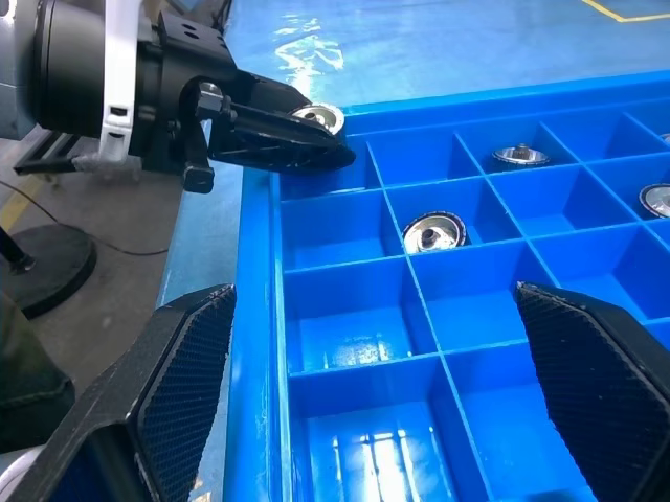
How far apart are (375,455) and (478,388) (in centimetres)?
5.4

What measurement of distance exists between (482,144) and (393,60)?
0.975 feet

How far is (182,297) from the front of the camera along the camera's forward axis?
0.304 ft

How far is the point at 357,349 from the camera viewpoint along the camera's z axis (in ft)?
0.676

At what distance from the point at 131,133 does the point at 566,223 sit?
23.4cm

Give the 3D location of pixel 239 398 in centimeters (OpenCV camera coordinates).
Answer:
(-2.9, 4.8, 13.2)

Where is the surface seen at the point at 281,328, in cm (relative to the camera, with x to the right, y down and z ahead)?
(-1.8, 2.9, 15.4)

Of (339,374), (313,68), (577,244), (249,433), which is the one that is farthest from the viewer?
(313,68)

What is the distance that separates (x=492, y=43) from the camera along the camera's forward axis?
0.510 meters

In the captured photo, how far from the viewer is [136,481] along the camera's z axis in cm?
6.2

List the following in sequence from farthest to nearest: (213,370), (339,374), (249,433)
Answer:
(339,374) → (249,433) → (213,370)

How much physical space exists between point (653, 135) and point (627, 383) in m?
0.227

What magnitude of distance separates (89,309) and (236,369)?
3.346ft

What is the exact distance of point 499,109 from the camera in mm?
238

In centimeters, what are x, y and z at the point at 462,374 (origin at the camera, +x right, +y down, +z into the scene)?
(5.5, 5.2, 17.2)

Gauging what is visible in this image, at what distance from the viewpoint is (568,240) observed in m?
0.197

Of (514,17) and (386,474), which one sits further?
(514,17)

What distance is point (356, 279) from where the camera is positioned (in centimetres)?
20.1

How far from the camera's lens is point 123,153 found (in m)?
0.170

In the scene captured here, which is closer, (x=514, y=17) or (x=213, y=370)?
(x=213, y=370)

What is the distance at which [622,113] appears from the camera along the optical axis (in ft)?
0.796

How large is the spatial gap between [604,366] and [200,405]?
2.90 inches

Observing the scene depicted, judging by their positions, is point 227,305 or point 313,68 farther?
point 313,68
